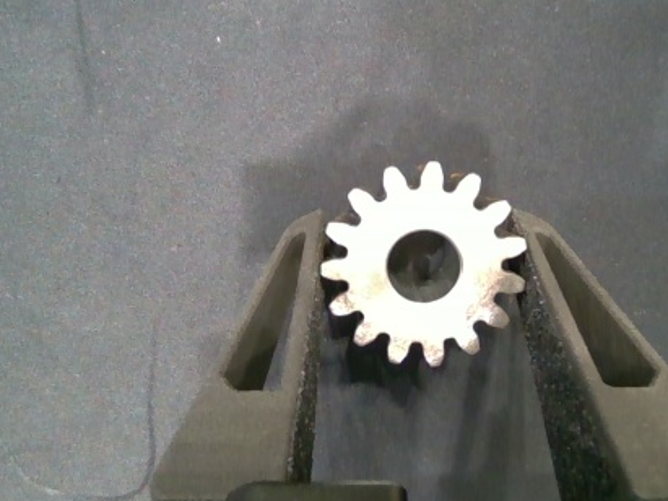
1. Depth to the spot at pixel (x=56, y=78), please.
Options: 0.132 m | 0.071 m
0.132 m
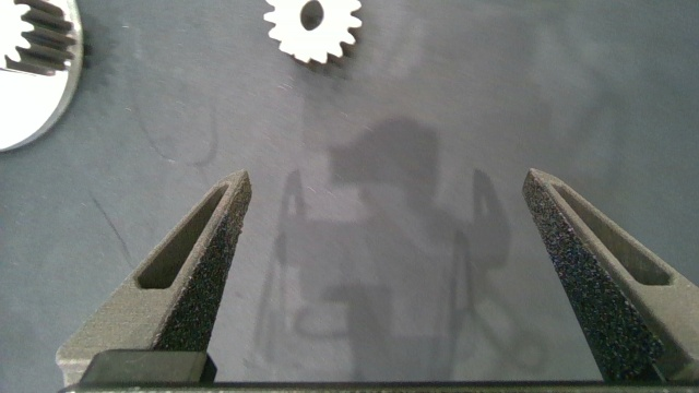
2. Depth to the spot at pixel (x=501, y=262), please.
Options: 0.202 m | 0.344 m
0.202 m
